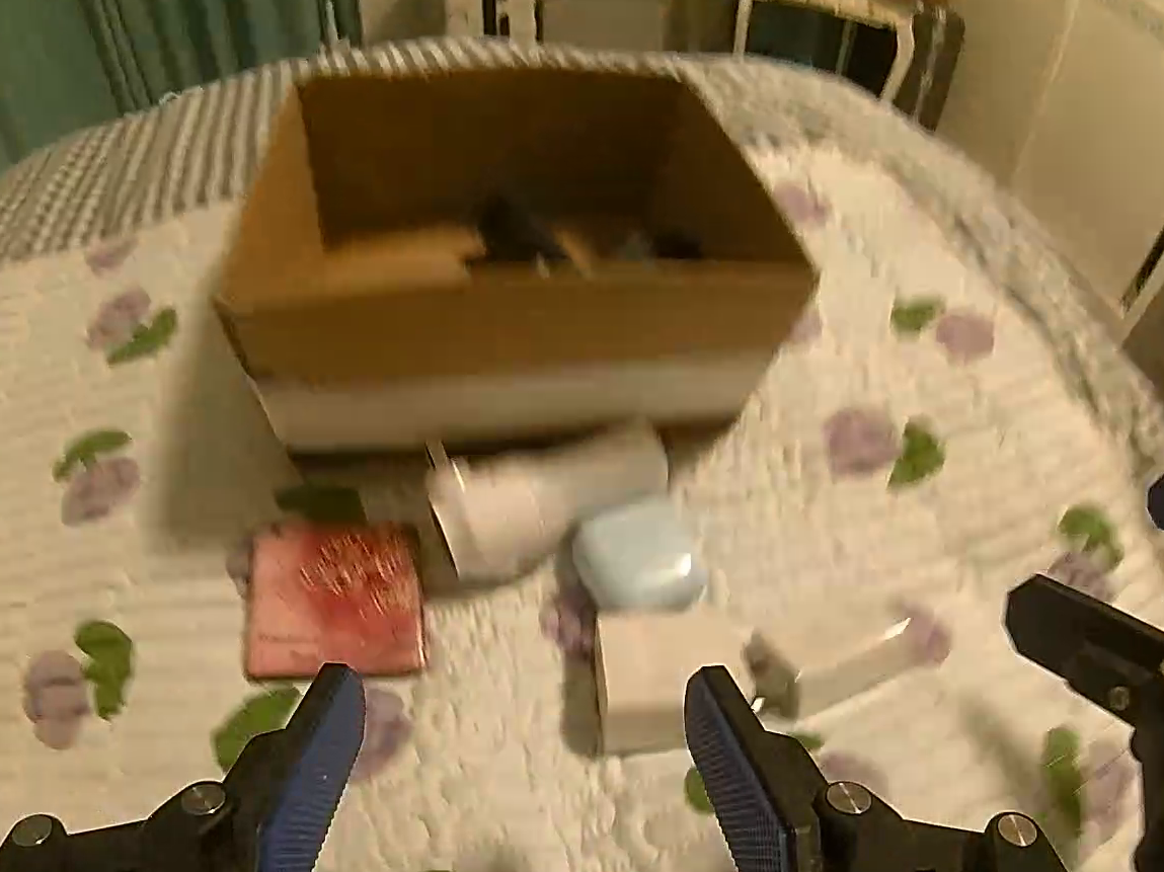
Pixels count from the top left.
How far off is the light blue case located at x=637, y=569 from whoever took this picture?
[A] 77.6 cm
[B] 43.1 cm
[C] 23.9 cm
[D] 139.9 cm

[C] 23.9 cm

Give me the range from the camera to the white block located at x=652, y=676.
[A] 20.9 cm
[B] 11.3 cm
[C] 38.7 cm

[A] 20.9 cm

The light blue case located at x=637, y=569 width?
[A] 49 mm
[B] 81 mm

[A] 49 mm

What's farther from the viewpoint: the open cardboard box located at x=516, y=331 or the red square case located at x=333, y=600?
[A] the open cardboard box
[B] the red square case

[B] the red square case

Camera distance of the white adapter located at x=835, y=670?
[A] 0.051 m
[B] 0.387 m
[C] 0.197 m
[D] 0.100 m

[C] 0.197 m

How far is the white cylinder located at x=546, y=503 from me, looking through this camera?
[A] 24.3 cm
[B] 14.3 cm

[A] 24.3 cm

